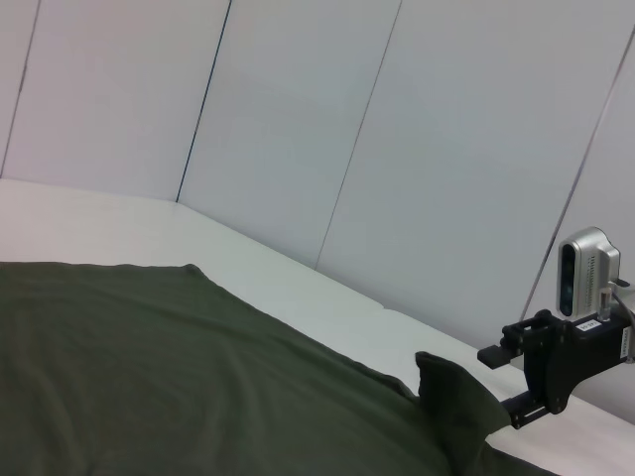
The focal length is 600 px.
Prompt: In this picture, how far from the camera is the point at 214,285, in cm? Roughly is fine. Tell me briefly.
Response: Roughly 81 centimetres.

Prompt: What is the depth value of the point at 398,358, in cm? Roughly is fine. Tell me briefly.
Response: It's about 78 centimetres away.

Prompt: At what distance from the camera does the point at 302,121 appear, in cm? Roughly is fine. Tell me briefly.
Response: About 117 centimetres from the camera.

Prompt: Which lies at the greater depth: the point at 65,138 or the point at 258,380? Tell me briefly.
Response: The farther one is the point at 65,138.

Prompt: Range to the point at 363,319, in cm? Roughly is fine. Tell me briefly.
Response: It's 91 centimetres away.

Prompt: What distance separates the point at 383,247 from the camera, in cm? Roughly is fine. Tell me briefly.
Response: I'd estimate 107 centimetres.

